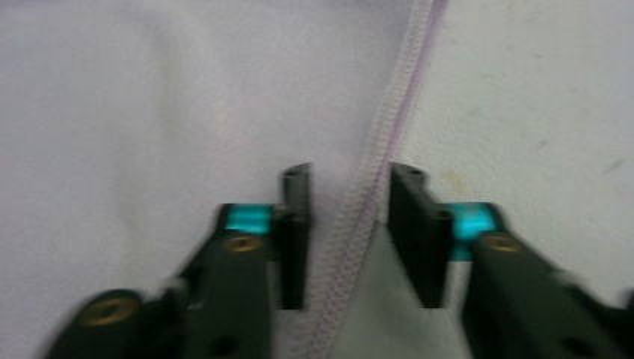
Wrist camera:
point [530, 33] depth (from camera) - 15 centimetres.
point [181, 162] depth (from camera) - 13 centimetres.
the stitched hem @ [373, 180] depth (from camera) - 10 centimetres.
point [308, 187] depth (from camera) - 9 centimetres.
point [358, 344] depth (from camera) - 9 centimetres.
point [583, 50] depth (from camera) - 14 centimetres.
